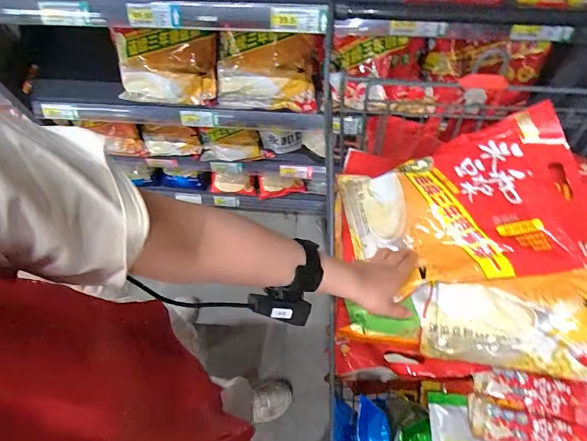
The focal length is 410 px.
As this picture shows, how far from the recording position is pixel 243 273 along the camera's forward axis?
15.96 inches

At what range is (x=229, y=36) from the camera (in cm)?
89.1

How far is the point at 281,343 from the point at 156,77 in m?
0.961

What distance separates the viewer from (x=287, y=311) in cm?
46.7

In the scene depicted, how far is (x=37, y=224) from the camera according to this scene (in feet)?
0.778

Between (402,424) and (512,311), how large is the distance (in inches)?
10.12

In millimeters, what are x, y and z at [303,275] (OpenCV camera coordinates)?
(11, 61, 455)

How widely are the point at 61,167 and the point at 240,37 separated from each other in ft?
2.424

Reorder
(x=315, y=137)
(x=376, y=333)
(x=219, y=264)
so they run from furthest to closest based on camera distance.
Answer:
(x=315, y=137)
(x=376, y=333)
(x=219, y=264)

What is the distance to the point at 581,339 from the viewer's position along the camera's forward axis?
55.9 centimetres

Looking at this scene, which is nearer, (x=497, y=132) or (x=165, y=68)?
(x=497, y=132)

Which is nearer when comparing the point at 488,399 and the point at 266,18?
the point at 488,399

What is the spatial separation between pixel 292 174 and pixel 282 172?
29 mm

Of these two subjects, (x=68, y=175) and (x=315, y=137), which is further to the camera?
(x=315, y=137)

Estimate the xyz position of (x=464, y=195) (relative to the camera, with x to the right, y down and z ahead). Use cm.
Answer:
(26.9, -3.8, 63.7)

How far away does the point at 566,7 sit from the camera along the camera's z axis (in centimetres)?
63.1

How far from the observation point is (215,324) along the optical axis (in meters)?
1.422

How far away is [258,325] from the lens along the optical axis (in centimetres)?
138.3

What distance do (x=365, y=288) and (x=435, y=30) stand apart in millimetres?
459

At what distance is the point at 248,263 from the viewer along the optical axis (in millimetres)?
401

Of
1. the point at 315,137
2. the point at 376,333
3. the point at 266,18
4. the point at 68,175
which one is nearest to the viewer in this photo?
the point at 68,175

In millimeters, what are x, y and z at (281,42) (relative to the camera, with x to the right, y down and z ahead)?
(-26, -384, 875)

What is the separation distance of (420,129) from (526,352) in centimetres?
41.6
